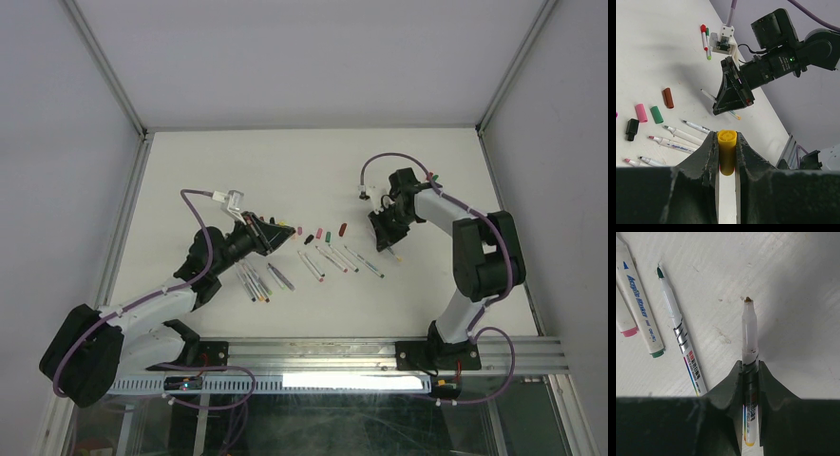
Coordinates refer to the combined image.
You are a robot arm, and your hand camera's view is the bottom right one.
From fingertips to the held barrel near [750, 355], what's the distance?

3.7 centimeters

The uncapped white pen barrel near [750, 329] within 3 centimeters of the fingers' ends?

no

